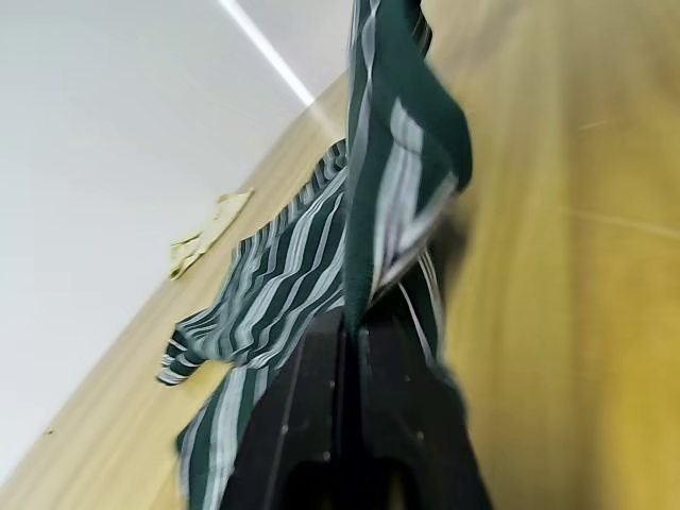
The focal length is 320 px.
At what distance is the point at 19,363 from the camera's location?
533 millimetres

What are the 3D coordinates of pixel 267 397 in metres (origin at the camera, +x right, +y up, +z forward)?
(-0.015, -0.024, 0.063)

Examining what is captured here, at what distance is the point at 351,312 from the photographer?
79mm

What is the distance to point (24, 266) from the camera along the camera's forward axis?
1.811ft

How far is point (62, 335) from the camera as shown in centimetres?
57.4

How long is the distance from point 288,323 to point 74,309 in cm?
59.4

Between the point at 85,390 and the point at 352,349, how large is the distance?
602 mm

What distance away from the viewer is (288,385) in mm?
63

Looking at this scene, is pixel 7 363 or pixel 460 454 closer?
pixel 460 454

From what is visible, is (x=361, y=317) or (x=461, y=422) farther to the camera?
(x=361, y=317)

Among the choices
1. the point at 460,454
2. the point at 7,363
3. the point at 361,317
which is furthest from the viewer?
the point at 7,363

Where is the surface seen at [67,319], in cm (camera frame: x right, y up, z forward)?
(-50.2, -7.6, 58.1)

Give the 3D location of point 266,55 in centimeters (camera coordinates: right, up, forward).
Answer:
(-21.6, 60.8, 88.4)

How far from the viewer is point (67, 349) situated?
574 mm

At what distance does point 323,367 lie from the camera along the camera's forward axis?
0.065m

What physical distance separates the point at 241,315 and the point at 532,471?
0.745 ft

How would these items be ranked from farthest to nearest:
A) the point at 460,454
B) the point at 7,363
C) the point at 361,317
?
the point at 7,363 → the point at 361,317 → the point at 460,454

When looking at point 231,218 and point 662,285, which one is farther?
point 231,218

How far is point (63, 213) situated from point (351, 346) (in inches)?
29.45

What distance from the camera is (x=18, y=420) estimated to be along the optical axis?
0.517 metres

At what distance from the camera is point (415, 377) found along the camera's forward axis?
2.46 inches

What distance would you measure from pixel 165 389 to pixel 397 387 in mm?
305

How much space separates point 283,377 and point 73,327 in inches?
28.03
